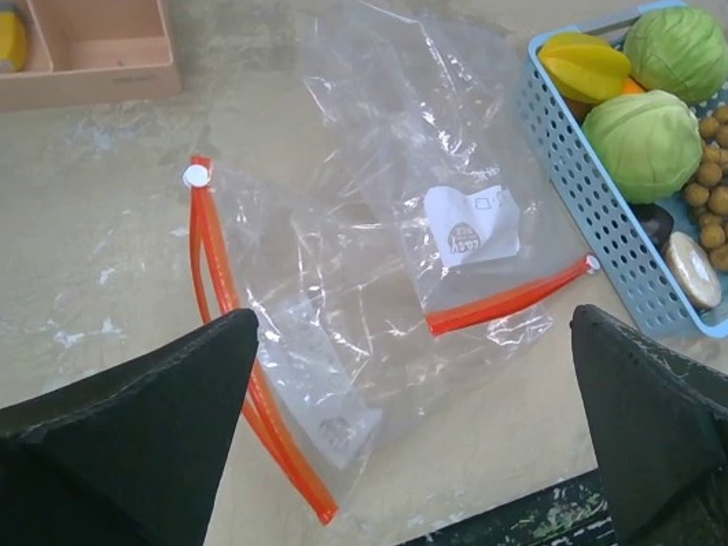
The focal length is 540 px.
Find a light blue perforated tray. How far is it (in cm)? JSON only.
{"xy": [644, 284], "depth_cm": 45.1}
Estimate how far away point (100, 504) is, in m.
0.079
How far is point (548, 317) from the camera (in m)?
0.469
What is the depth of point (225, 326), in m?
0.126
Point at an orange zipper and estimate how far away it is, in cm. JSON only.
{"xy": [205, 233], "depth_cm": 34.3}
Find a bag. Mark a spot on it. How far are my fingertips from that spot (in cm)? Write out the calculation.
Where the fingertips would meet: pixel (412, 317), depth ~ 14.8 cm
Bag: pixel (449, 175), depth ~ 35.6 cm
Forward = object depth - fingertip depth = 35.6 - 14.8 = 20.8 cm
Right of the fingertips ~ 1.3 cm
Down from the fingertips ~ -5.9 cm
Total distance = sqrt(forward**2 + right**2 + down**2) = sqrt(20.8**2 + 1.3**2 + (-5.9)**2) = 21.7 cm
